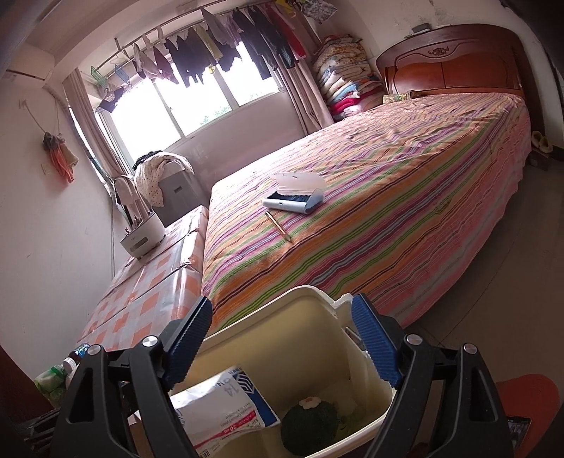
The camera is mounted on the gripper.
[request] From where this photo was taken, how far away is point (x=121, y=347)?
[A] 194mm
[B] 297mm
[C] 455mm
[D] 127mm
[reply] B
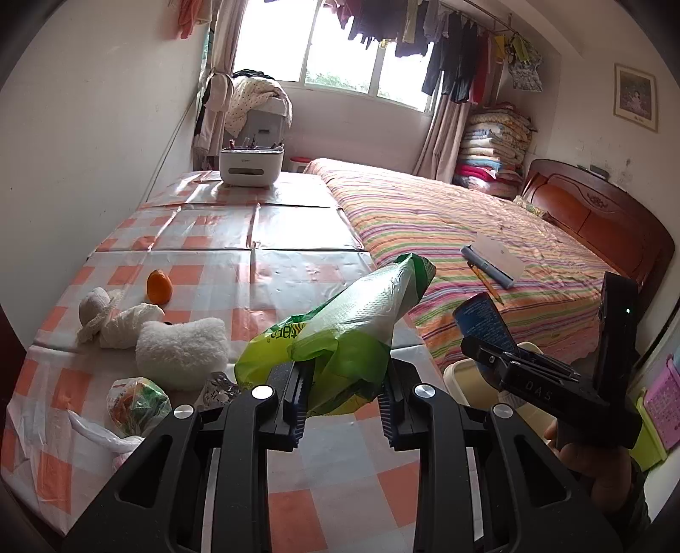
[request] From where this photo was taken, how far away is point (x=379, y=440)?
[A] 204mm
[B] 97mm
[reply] A
